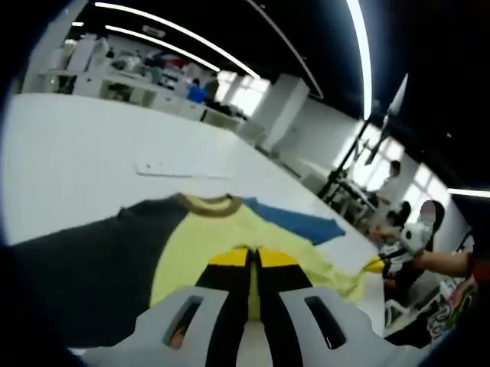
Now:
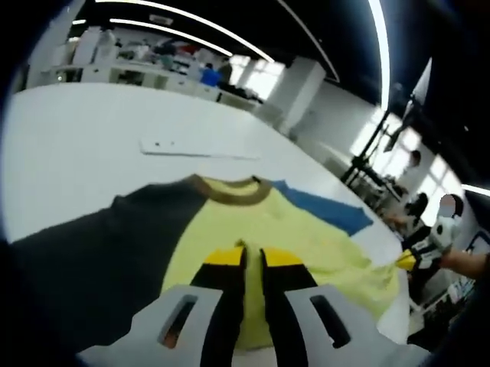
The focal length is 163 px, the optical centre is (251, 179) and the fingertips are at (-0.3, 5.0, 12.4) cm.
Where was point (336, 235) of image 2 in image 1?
[301, 244]
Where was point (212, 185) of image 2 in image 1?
[193, 201]
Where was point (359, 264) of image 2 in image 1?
[323, 270]
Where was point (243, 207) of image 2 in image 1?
[217, 220]
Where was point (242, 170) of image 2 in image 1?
[216, 189]
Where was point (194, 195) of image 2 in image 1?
[178, 209]
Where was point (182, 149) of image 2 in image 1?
[169, 170]
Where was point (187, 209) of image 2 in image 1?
[171, 220]
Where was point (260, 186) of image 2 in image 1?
[232, 202]
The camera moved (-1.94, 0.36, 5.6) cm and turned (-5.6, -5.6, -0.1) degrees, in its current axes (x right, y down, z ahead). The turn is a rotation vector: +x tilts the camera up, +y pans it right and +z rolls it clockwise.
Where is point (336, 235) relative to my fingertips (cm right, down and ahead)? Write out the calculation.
In image 1: (301, 244)
Lens distortion: too large to triangulate
Depth: about 24.9 cm
Right of the camera: about 15.1 cm
Down from the camera: about 9.9 cm
From the fingertips = (right, down, depth) - fingertips = (15.1, 9.9, 24.9) - (-0.3, 5.0, 12.4) = (15.4, 4.9, 12.5) cm
If I closed now, would that point be between the fingertips? no
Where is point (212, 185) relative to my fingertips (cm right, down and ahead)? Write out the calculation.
In image 1: (193, 201)
Lens distortion: small
With the camera's turn undone = (193, 201) rotated by (5.6, 5.6, 0.1) degrees = (211, 184)
Disparity in x = 211 - 212 = -1 px, too small to triangulate
Depth: about 20.8 cm
Right of the camera = (x - centre x) * depth / focal length = (212 - 251) * 20.8 / 163 = -5.0 cm
Down from the camera = (y - centre y) * depth / focal length = (185 - 179) * 20.8 / 163 = 0.8 cm
From the fingertips = (right, down, depth) - fingertips = (-5.0, 0.8, 20.8) - (-0.3, 5.0, 12.4) = (-4.7, -4.2, 8.4) cm
If I closed now, would that point be between the fingertips? no
